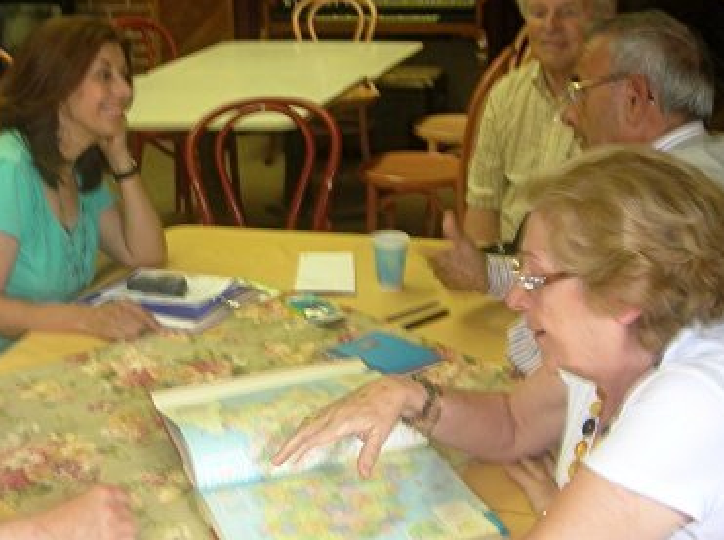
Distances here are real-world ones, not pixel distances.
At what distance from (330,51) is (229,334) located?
10.5 feet

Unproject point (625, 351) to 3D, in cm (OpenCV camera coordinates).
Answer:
(29, 9, 129)

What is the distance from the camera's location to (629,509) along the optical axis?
1.15m

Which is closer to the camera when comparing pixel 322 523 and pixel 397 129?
pixel 322 523

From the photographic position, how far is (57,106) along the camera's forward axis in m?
2.25

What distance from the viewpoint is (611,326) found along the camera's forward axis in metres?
1.27

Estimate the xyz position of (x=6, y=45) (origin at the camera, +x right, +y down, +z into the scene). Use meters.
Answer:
(-2.11, -1.33, 6.82)

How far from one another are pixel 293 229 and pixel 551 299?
1.63 m

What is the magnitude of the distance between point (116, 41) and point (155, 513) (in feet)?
4.28

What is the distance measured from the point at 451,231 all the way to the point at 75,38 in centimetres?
85

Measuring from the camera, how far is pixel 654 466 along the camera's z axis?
3.76ft

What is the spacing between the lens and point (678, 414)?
1172mm

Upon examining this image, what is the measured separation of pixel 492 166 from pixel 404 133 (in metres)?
2.62

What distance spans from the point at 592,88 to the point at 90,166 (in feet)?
3.32

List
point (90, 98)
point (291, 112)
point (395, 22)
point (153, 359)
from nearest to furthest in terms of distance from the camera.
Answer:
point (153, 359), point (90, 98), point (291, 112), point (395, 22)

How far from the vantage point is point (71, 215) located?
2.27 m

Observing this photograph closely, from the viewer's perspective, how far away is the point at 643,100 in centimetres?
212

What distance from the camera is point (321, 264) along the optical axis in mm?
2244

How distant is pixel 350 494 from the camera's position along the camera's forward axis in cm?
137

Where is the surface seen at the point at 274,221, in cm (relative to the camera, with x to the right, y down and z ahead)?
(-38, -21, 504)

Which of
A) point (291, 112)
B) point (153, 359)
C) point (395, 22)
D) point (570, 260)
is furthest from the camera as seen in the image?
point (395, 22)

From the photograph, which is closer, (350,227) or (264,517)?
(264,517)
